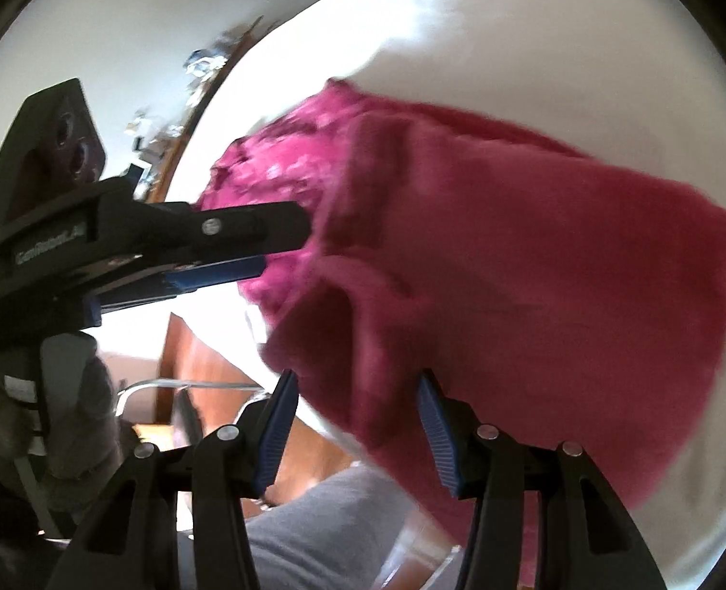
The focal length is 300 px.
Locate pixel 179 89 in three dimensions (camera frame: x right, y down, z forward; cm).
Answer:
(-131.1, -151.7, 146.1)

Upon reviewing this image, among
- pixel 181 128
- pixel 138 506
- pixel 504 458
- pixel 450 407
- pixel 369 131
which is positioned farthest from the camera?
pixel 181 128

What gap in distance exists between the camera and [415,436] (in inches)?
5.19

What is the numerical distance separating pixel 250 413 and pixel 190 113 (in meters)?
2.130

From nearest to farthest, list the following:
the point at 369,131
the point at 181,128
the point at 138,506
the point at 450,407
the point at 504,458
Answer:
the point at 138,506
the point at 504,458
the point at 450,407
the point at 369,131
the point at 181,128

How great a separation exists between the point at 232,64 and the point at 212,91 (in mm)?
249

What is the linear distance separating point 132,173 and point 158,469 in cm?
217.2

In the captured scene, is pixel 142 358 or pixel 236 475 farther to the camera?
pixel 142 358

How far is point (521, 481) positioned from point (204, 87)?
2.282m

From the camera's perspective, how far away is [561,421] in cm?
10.6

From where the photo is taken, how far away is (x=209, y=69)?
142.2cm

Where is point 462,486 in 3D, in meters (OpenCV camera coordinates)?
(0.027, 0.051, 0.064)

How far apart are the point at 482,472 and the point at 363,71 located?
40.7 cm

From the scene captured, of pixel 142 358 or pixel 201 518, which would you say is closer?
pixel 201 518

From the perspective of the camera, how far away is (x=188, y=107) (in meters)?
1.494

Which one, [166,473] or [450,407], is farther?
[450,407]

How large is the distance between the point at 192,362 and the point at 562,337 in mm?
1996

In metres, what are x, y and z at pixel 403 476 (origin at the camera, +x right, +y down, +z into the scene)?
(0.022, 0.093, 0.131)

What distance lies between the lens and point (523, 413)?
0.115m

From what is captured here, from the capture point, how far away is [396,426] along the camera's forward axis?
0.133m

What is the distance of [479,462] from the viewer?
0.228 feet

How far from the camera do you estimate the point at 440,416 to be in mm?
91

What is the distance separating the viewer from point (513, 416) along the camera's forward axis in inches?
4.57
